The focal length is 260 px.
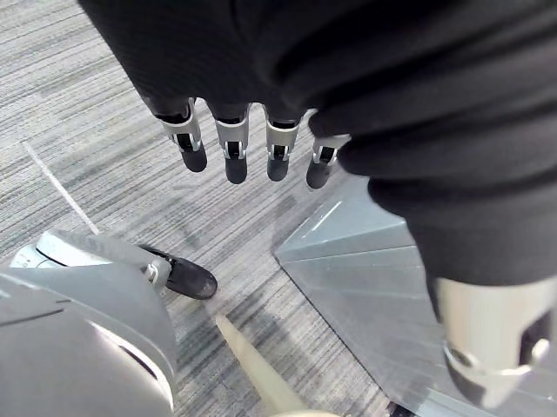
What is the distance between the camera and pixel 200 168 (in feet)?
0.579

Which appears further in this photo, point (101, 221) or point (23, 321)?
point (101, 221)

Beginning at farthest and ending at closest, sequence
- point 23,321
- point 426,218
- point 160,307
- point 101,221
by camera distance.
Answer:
point 101,221 → point 160,307 → point 23,321 → point 426,218

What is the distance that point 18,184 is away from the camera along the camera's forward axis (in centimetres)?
48.5

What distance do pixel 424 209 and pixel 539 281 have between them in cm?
3.4

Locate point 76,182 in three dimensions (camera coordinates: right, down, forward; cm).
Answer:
(-41.0, -6.8, 51.4)

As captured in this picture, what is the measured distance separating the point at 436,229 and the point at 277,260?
0.565m

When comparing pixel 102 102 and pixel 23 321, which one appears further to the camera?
pixel 102 102

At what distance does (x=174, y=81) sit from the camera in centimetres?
8.4

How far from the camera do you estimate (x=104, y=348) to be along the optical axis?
0.440ft

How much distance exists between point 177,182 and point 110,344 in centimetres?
47.7

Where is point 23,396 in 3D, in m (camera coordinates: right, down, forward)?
(-0.094, 0.065, 0.092)

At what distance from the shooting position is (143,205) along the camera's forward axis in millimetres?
543

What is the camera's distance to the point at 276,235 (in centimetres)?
62.6

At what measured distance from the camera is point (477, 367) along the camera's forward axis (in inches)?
4.00

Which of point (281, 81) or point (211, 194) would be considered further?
point (211, 194)

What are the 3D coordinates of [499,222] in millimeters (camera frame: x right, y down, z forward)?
(44, 1, 55)

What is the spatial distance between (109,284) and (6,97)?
23.45 inches

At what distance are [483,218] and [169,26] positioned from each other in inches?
3.23

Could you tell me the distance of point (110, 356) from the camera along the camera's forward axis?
13.4 cm

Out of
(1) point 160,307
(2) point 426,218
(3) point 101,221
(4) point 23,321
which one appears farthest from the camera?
(3) point 101,221

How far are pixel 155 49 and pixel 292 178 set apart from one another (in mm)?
598

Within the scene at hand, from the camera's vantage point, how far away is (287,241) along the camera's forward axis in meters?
0.613
